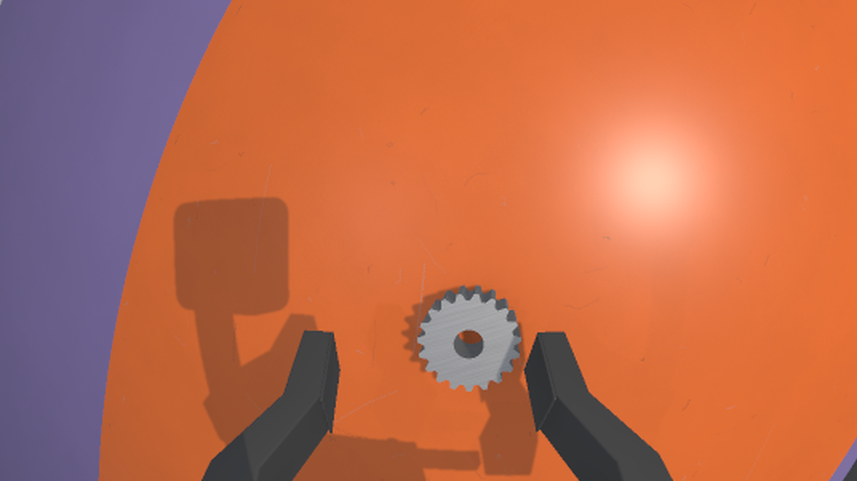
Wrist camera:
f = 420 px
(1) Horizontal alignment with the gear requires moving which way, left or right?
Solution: right
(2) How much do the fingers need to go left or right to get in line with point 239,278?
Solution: left by 8.6 cm
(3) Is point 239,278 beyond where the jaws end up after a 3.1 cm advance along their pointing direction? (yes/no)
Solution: yes
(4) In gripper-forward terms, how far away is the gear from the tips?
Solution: 0.9 cm
